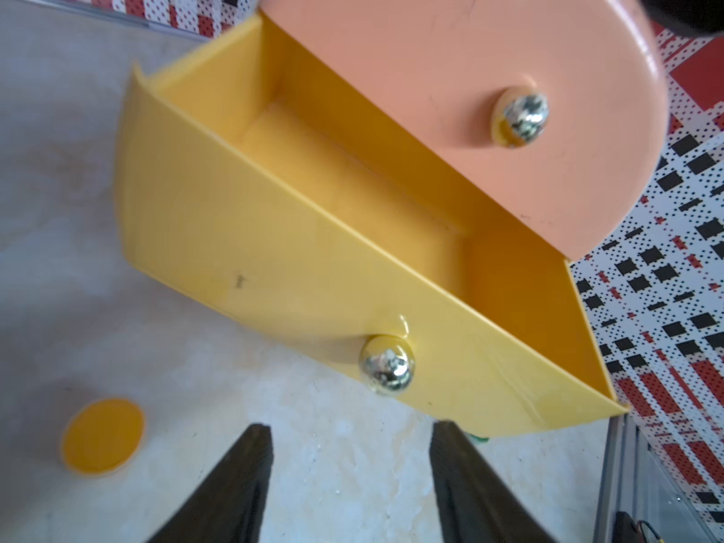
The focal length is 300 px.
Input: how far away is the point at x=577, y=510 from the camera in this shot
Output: 37.0 centimeters
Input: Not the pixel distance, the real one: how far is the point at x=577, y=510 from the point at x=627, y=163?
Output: 40.0 centimeters
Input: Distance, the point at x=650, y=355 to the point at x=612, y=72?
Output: 58.8 centimeters
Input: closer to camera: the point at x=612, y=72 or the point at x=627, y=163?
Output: The point at x=612, y=72
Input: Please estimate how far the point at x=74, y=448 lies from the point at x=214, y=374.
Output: 8.1 centimeters
